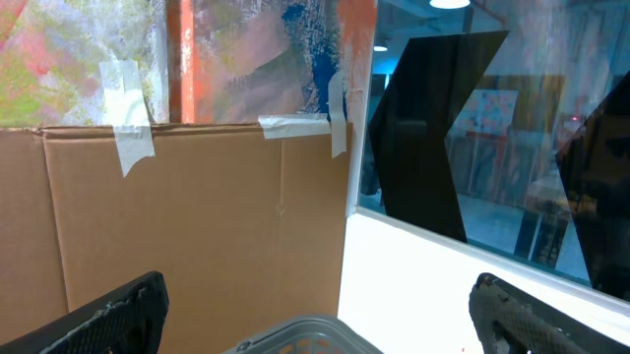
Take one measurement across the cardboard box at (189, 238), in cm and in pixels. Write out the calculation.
Actual span ≈ 60.1 cm
Edges: (58, 238), (343, 238)
Apparent span = 343 − 58 = 285 px
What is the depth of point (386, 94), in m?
0.774
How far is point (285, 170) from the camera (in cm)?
67.4
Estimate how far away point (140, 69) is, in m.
0.459
